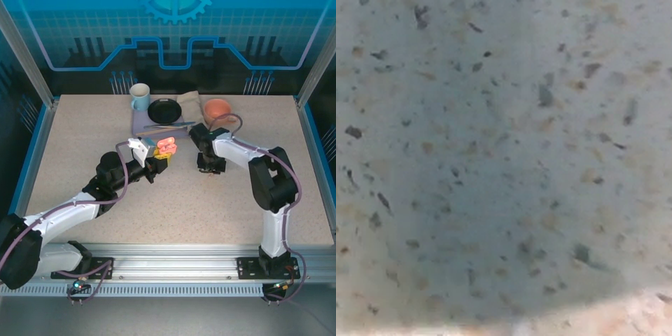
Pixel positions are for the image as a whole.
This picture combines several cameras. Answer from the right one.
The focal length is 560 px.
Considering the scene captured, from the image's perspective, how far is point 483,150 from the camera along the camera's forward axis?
0.335ft

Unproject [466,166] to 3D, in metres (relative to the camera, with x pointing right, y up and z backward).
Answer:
(-0.007, 0.000, -0.102)

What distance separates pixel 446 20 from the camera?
97 mm

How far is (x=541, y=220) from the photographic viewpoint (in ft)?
0.348

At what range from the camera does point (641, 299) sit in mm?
112

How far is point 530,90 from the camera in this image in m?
0.101

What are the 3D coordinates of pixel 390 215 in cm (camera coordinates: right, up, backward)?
(-2.1, -0.9, -10.3)

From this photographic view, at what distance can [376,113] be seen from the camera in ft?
0.324

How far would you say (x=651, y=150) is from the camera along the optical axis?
0.106 m

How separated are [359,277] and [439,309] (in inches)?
0.66

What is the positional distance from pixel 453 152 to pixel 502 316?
1.34 inches

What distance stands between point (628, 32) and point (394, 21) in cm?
4.1

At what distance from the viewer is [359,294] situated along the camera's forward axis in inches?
4.13
